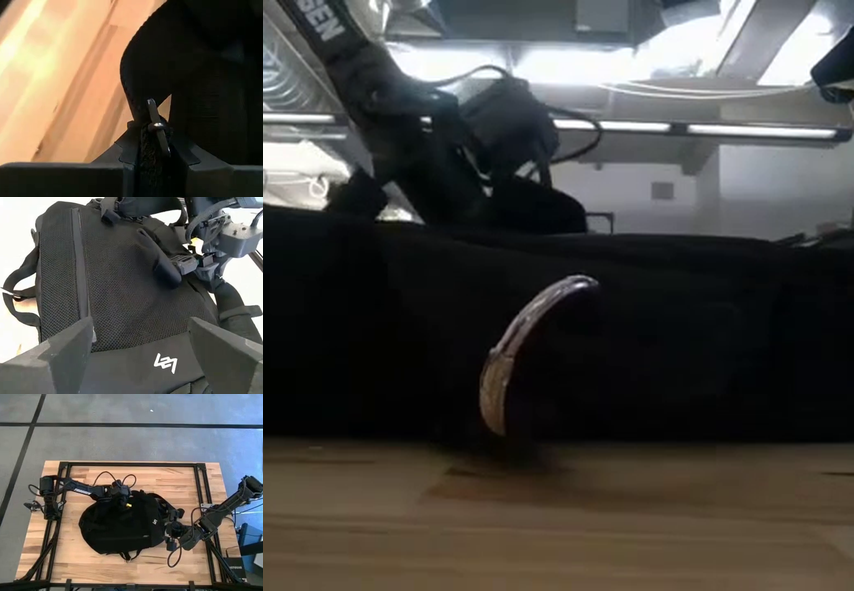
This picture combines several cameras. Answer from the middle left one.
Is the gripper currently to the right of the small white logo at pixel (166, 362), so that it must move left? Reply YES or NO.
NO.
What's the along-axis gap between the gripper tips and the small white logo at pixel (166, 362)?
60 millimetres.
